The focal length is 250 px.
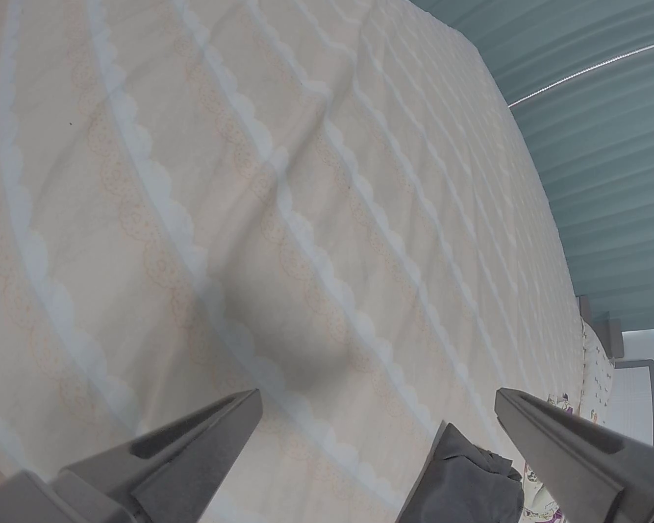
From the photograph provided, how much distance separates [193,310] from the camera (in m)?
0.129

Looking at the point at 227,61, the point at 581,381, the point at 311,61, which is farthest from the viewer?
the point at 581,381

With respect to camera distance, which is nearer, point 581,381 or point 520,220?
point 520,220

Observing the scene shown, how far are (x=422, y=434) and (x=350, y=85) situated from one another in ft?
1.151

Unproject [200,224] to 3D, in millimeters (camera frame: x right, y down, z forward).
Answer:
(-72, -21, 139)

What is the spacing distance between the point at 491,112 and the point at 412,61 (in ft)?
1.282

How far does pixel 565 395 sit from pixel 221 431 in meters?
1.004

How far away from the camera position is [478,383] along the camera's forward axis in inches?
10.15

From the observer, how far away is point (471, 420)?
0.239 meters

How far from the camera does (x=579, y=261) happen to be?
1080mm

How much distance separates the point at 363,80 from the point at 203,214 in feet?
0.761

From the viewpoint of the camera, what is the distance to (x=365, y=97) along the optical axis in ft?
0.800

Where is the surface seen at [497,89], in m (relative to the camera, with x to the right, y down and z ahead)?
(0.652, -0.712, 0.760)

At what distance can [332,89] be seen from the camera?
0.702 ft

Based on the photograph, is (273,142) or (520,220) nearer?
(273,142)

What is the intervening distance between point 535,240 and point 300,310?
68.7 centimetres

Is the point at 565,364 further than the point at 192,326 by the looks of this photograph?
Yes

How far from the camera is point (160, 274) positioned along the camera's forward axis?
123 millimetres

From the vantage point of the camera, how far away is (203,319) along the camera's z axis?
131 millimetres

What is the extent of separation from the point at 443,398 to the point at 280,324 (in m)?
0.188

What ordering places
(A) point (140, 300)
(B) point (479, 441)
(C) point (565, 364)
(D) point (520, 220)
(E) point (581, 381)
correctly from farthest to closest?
(E) point (581, 381)
(C) point (565, 364)
(D) point (520, 220)
(B) point (479, 441)
(A) point (140, 300)

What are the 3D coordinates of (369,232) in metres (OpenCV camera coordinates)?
(0.035, -0.024, 0.208)

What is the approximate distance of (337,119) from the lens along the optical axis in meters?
0.213
